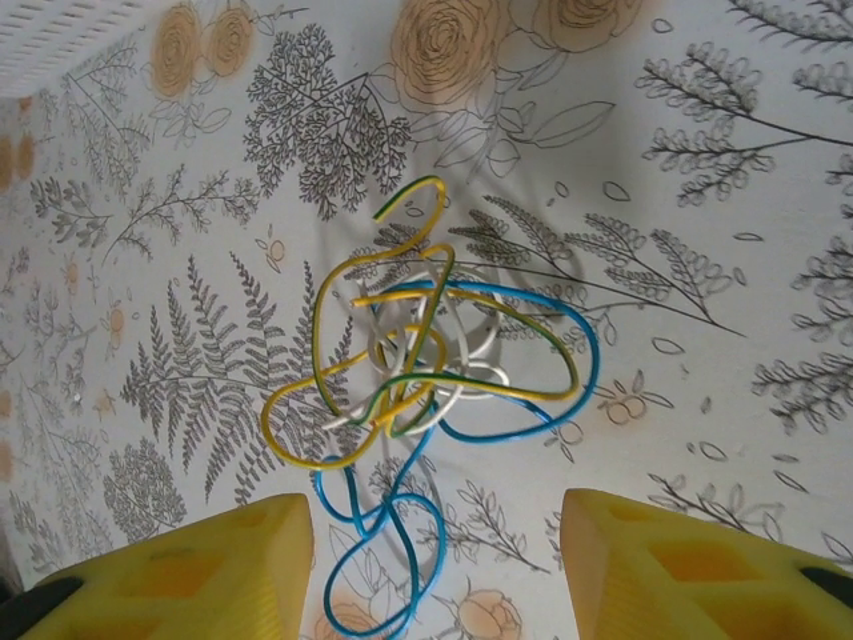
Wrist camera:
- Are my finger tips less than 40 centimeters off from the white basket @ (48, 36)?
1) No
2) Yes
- 2
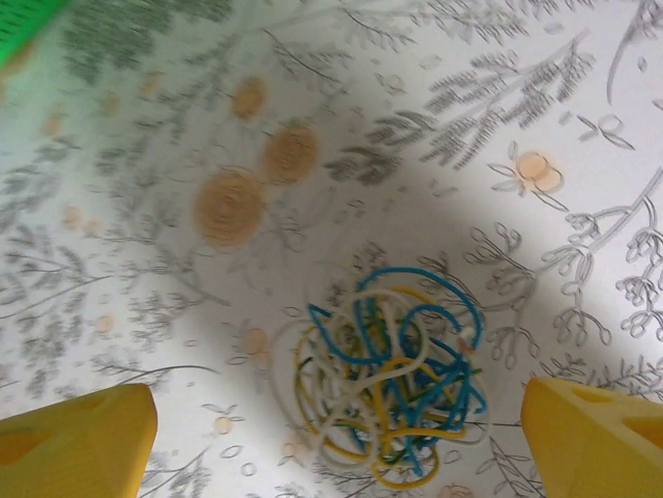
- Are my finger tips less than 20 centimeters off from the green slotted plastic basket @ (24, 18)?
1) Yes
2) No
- 2
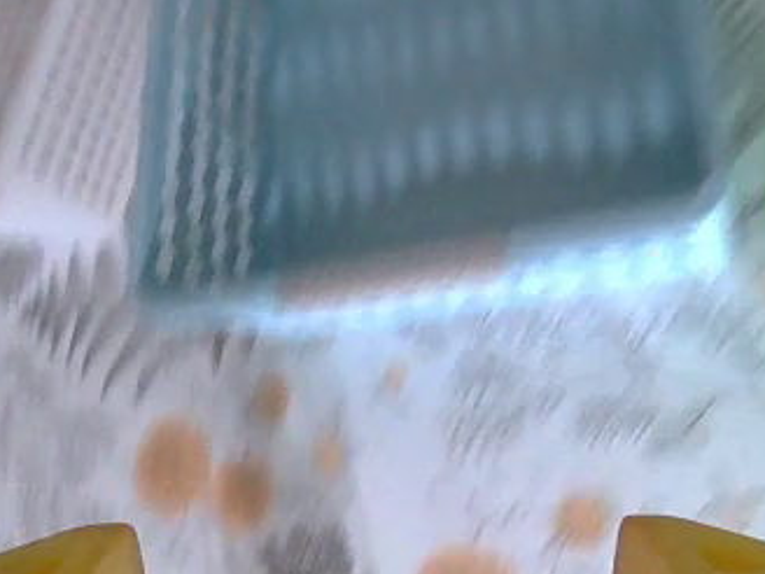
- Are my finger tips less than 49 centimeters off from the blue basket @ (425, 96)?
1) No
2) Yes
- 2
